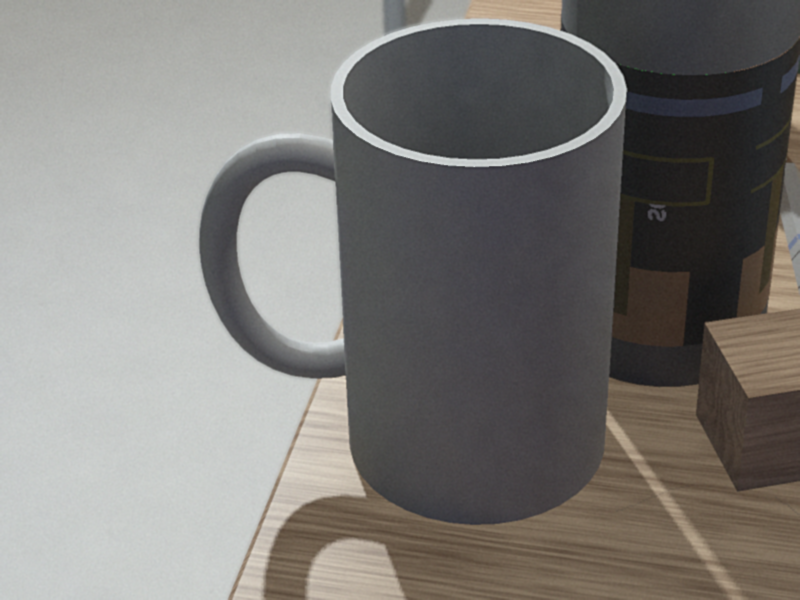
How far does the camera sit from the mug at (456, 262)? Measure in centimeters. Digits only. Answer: 41.2
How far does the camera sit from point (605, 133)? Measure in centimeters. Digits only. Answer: 40.8
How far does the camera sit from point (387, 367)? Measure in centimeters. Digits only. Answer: 44.1
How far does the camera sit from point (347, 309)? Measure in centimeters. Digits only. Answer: 44.9
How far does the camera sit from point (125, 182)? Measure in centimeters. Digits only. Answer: 199.2
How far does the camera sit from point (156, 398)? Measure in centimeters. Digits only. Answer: 168.3
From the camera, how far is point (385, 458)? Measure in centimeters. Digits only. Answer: 46.1
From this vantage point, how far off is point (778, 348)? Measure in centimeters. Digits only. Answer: 46.6
